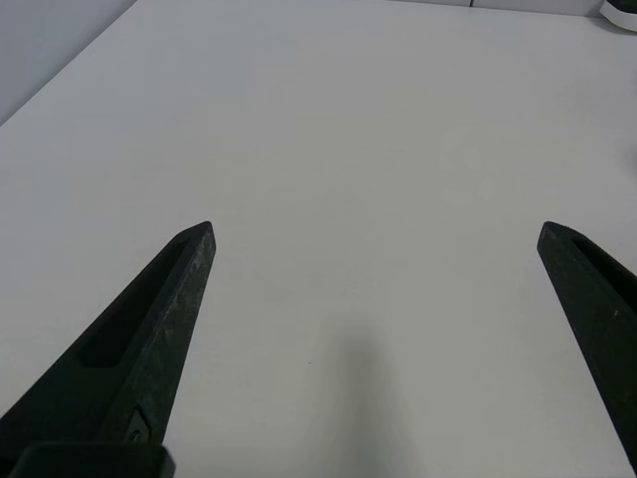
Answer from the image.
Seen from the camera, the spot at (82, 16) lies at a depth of 415 millimeters.
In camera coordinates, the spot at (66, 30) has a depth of 393 millimeters.
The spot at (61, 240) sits 242 millimeters from the camera.
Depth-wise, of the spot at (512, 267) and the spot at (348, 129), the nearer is the spot at (512, 267).
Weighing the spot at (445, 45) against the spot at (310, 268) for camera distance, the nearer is the spot at (310, 268).
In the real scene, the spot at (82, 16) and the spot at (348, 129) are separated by 280 millimeters, point to point.
